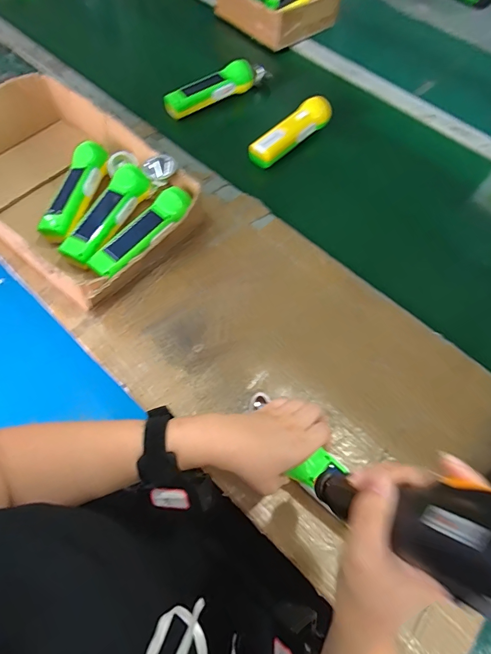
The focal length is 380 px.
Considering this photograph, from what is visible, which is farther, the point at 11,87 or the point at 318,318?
the point at 11,87

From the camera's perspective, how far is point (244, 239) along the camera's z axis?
570 mm

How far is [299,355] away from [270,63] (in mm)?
727

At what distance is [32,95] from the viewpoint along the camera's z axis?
1.967ft

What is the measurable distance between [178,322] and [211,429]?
0.20 metres

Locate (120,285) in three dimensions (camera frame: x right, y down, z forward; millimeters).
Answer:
(-173, -57, 522)

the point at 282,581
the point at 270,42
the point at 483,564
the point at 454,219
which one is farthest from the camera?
the point at 454,219

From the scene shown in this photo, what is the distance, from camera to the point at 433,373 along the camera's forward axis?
0.50m

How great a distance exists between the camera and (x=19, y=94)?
1.943ft

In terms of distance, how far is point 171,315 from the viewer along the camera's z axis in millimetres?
507

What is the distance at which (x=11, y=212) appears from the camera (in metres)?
0.57

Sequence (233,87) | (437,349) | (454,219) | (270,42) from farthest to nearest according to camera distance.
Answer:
(454,219), (270,42), (233,87), (437,349)

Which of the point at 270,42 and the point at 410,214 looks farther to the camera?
the point at 410,214

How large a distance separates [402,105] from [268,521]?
793 mm

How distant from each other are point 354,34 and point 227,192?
0.58 metres

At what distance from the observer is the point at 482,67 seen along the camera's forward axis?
0.81 metres

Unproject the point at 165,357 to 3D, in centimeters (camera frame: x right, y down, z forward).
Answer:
(-10.1, 3.9, 48.2)

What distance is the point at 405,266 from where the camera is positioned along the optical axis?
3.395 feet

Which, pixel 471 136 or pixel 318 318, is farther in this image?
pixel 471 136

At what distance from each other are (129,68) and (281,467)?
123.5 centimetres

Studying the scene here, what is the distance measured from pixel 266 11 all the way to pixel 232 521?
0.93 metres

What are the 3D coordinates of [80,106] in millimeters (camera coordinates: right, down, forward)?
(-274, -366, 629)

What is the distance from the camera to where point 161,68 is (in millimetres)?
1111
